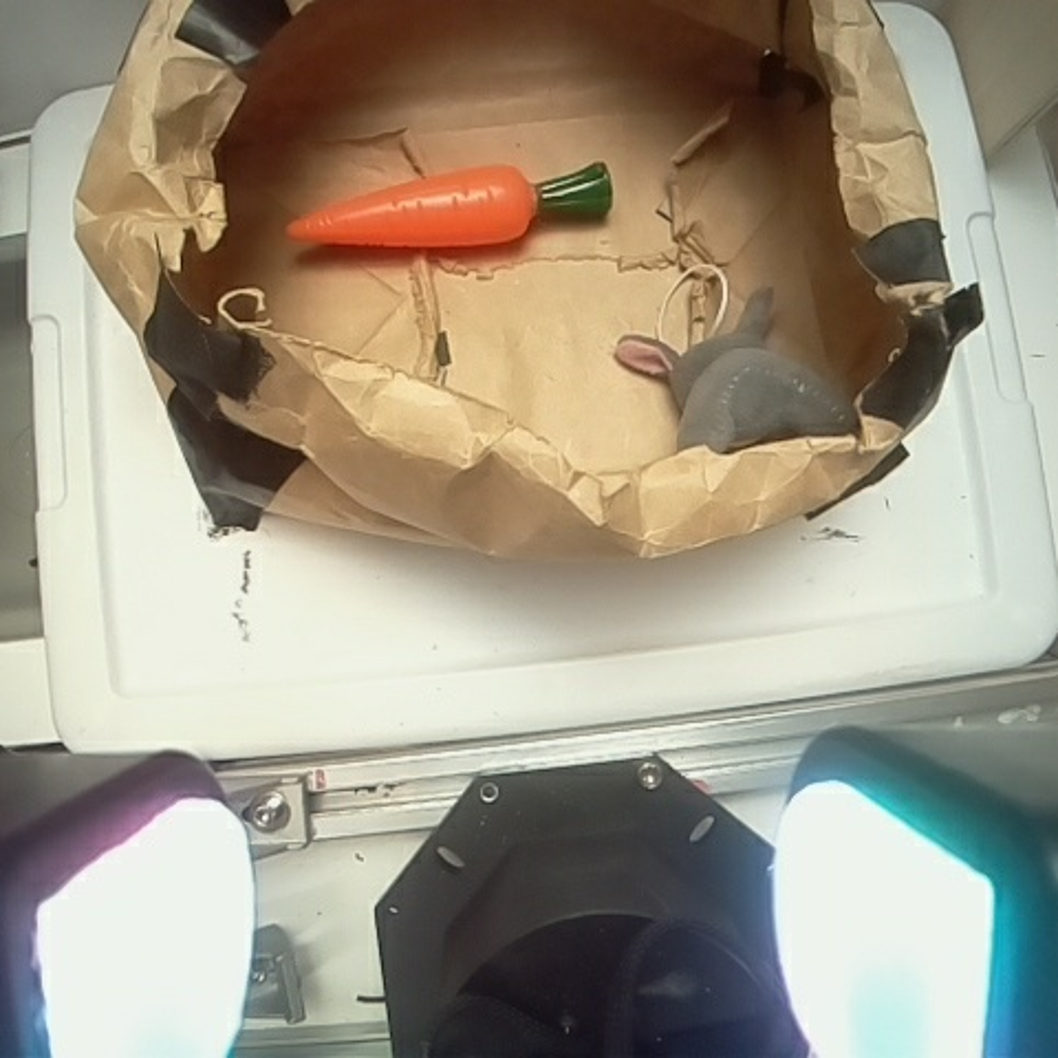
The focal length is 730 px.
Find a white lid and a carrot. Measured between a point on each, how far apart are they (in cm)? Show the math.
White lid: pixel (549, 640), depth ~ 29.6 cm
Carrot: pixel (437, 206), depth ~ 28.4 cm
Offset across the image ~ 17.8 cm
Depth offset = 29.6 - 28.4 = 1.2 cm
Distance = sqrt(offset across the image**2 + depth offset**2) = sqrt(17.8**2 + 1.2**2) = 17.8 cm
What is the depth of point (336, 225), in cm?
28.5
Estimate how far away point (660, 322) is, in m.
0.30
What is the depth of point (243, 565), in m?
0.30
